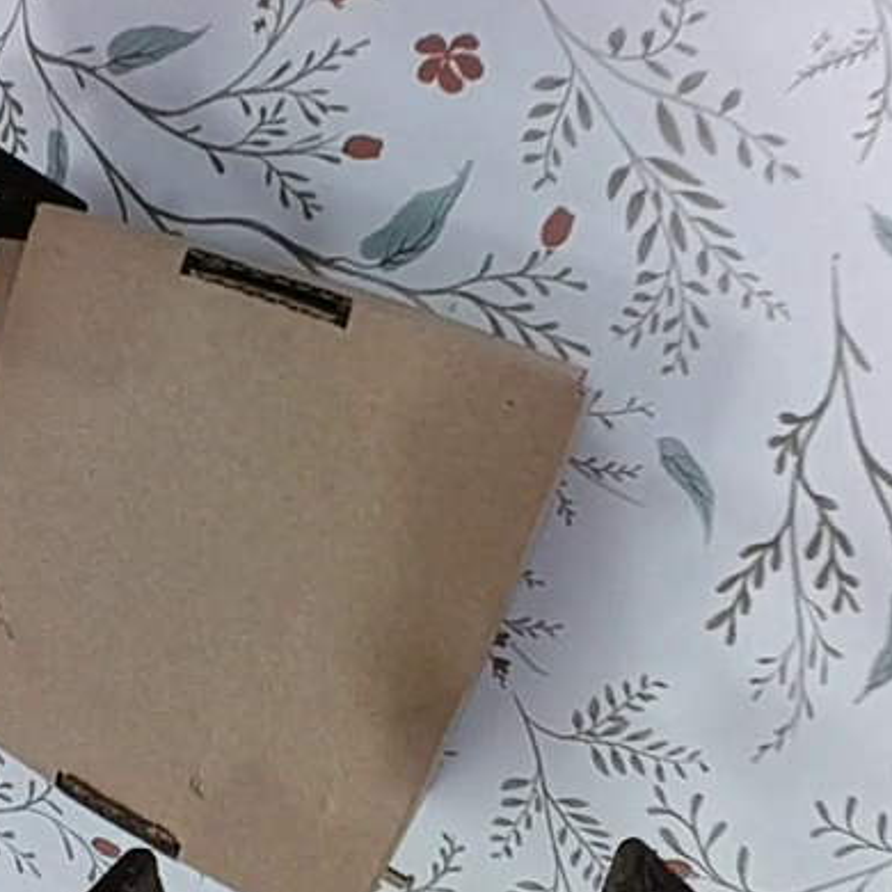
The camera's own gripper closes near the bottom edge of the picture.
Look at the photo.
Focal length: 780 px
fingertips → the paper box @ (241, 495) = 2.5 inches
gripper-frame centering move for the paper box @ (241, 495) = left by 0.9 inches, up by 1.3 inches
